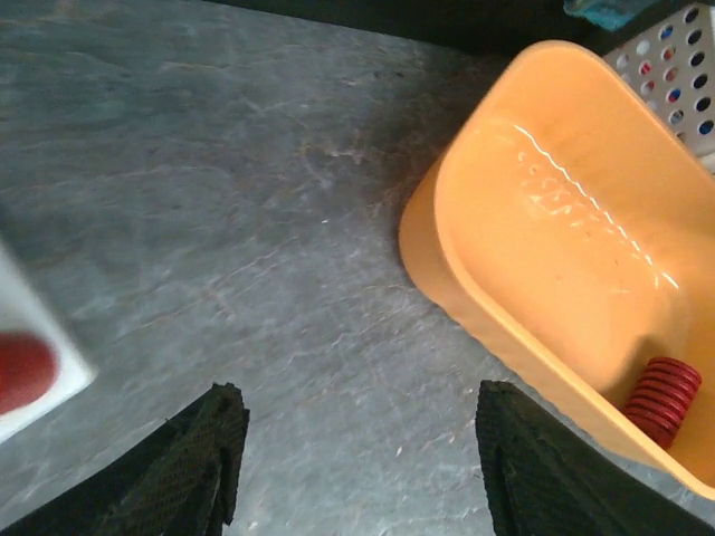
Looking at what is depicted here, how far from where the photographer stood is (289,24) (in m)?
0.251

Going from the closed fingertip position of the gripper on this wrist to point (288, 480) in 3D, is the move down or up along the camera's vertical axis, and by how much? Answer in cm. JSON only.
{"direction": "down", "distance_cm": 6.8}

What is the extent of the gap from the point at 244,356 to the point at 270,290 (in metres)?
0.035

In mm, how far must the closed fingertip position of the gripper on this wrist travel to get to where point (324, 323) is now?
136

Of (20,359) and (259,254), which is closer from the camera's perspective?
(20,359)

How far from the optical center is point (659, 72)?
27.6 centimetres

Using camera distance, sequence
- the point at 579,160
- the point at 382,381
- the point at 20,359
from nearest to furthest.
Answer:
1. the point at 20,359
2. the point at 382,381
3. the point at 579,160

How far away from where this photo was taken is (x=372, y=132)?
0.848 ft

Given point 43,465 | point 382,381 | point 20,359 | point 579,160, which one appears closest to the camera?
point 20,359

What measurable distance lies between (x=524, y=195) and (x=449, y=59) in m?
0.103

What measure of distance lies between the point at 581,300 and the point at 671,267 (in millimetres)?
84

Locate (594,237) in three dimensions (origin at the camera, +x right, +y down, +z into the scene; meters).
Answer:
(0.162, -0.025, 0.303)

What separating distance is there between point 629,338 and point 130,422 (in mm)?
307

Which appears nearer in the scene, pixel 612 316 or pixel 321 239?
pixel 321 239

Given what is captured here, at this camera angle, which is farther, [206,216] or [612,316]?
[612,316]

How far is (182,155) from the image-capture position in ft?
0.717

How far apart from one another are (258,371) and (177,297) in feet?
0.173

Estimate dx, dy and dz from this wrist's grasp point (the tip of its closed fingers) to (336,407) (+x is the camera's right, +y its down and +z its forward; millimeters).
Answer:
(-15, 36, 130)

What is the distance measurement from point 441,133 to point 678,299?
216 mm

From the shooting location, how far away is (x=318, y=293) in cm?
23.2

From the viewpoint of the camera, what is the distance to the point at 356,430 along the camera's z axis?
22.7cm

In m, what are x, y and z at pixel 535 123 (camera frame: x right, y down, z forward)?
(0.117, -0.102, 0.295)

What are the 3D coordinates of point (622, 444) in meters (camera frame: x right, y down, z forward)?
(0.136, 0.090, 0.226)

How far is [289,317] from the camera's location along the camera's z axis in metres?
0.224

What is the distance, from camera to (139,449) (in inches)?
2.53

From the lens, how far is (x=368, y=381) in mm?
233

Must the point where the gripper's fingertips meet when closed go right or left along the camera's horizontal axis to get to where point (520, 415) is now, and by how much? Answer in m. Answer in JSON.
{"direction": "right", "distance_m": 0.026}
